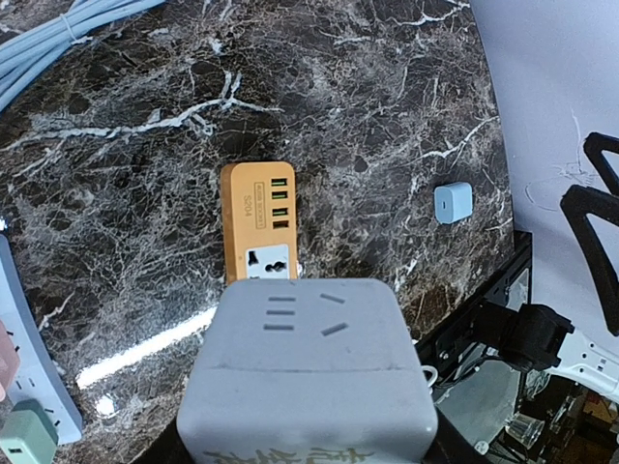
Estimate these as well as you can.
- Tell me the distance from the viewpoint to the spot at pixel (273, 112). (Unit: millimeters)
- approx. 260 millimeters
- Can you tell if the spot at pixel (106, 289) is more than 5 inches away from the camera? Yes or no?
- yes
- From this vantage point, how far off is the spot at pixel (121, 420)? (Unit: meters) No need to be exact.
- approx. 0.23 meters
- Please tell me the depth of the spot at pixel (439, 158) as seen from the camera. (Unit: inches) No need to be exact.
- approx. 14 inches
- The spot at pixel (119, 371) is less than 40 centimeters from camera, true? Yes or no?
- yes
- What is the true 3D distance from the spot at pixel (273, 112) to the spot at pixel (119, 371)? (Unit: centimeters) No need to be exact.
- approx. 25 centimeters
